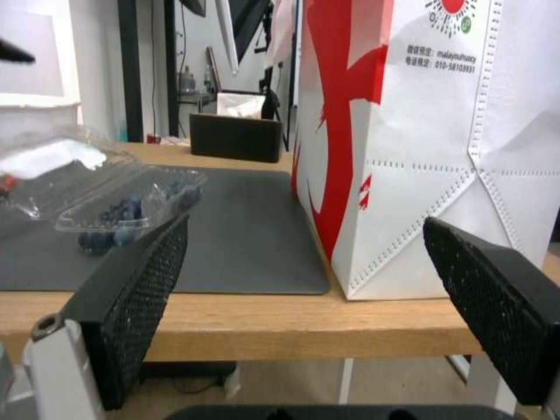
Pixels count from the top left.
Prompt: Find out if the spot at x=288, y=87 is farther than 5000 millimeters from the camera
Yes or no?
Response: No

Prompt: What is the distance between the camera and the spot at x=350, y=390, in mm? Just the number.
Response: 1213

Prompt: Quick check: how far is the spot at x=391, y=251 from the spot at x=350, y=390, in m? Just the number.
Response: 1.148

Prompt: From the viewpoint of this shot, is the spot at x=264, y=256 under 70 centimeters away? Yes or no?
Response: Yes

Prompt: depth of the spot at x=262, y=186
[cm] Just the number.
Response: 52.8

